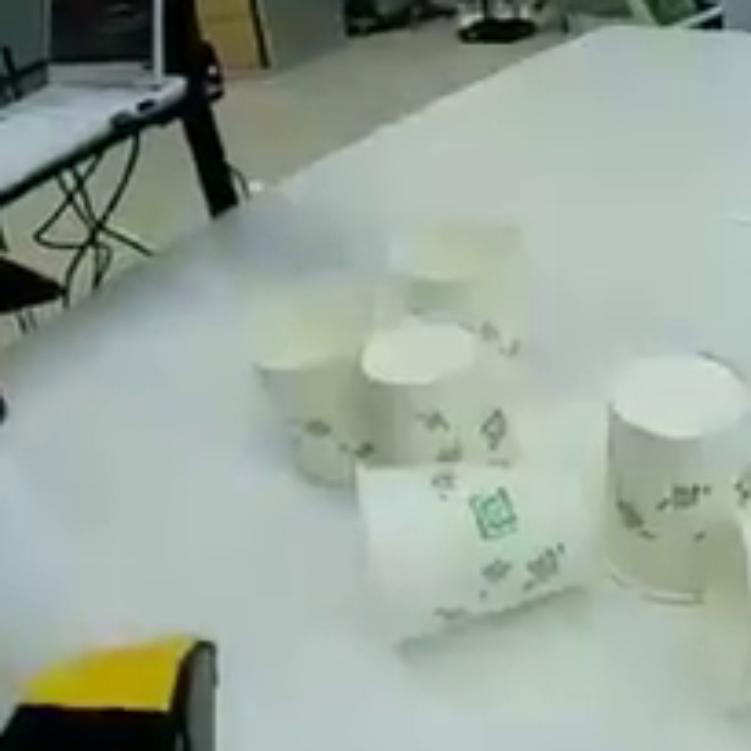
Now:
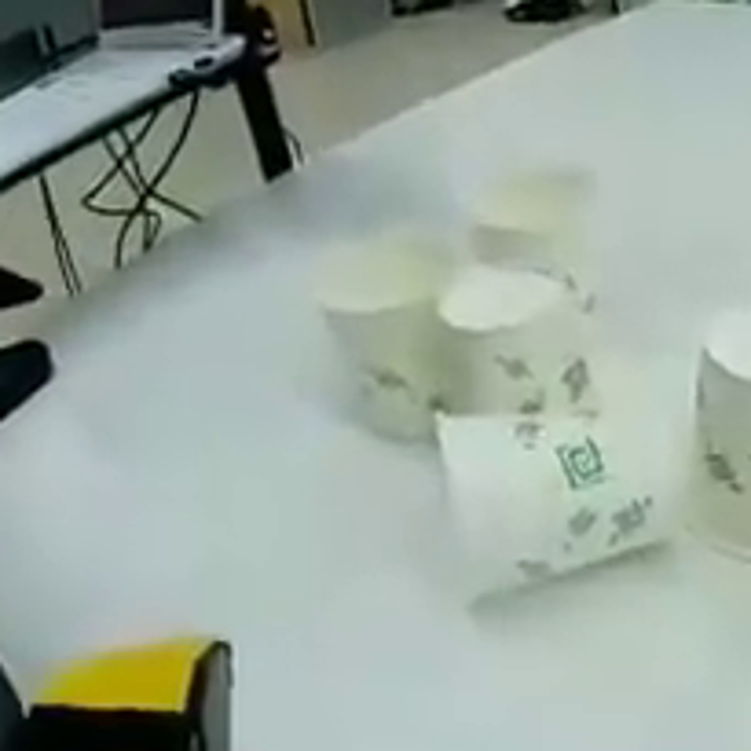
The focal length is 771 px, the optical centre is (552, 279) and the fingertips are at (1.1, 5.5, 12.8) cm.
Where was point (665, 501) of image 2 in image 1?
[577, 548]
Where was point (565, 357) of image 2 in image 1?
[484, 409]
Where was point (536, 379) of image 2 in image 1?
[453, 431]
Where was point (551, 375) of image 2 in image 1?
[468, 427]
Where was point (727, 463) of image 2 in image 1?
[635, 511]
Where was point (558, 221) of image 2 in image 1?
[482, 270]
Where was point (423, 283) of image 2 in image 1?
[347, 338]
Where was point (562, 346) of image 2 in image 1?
[480, 398]
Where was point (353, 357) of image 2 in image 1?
[281, 410]
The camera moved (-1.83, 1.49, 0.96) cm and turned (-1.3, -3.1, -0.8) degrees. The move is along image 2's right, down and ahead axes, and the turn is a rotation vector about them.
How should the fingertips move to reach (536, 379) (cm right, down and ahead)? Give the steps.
Match in image 1: (453, 431)
Lens distortion: too large to triangulate
Depth by eye ≈ 31.1 cm
Right of the camera = (x - centre x) · depth / focal length = (536 - 552) · 31.1 / 771 = -0.6 cm
Down from the camera = (y - centre y) · depth / focal length = (379 - 279) · 31.1 / 771 = 4.0 cm
From the fingertips = (right, down, depth) - fingertips = (-0.6, 4.0, 31.1) - (1.1, 5.5, 12.8) = (-1.7, -1.5, 18.3) cm
If I closed now, would that point be between the fingertips? no
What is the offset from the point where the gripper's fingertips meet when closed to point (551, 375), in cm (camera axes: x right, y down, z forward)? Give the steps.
Match in image 1: (468, 427)
Lens distortion: small
Without the rotation = (468, 427) rotated by (1.3, 3.1, 0.8) degrees = (508, 407)
Disparity in x = 508 - 551 = -43 px
Pixels from centre = 508 - 552 = -44 px
Depth = (focal length · move right - pixels from centre · move ahead) / disparity = (771 · (-1.83) - (-44) · 0.96) / (-43) = (-1410.93 - (-42.24)) / (-43) = -1368.69 / (-43) = 31.8 cm
Right of the camera = (x - centre x) · depth / focal length = (551 - 552) · 31.8 / 771 = 0.0 cm
Down from the camera = (y - centre y) · depth / focal length = (375 - 279) · 31.8 / 771 = 4.0 cm
From the fingertips = (right, down, depth) - fingertips = (0.0, 4.0, 31.8) - (1.1, 5.5, 12.8) = (-1.1, -1.5, 19.0) cm
If I closed now, would that point be between the fingertips? no
